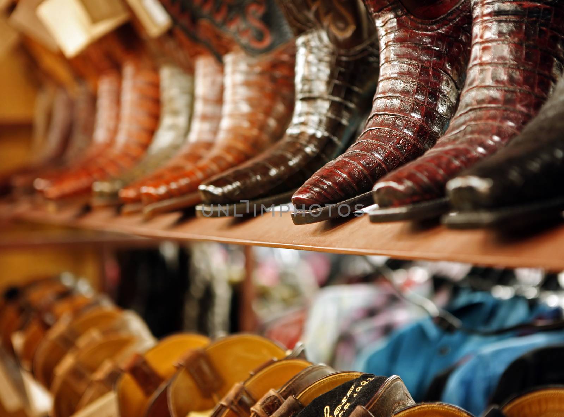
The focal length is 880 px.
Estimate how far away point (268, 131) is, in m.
1.149
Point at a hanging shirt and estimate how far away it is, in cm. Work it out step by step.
Pixel: (443, 344)
Edges: (359, 369), (541, 304)
Span in the image = √((541 - 359)² + (369 - 304)²) = 193 px
Physical span ≈ 34.3 cm
Depth = focal length · physical span / span in the image = 880 · 34.3 / 193 = 156.4 cm
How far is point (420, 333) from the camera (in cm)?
156.4
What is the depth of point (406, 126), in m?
0.883
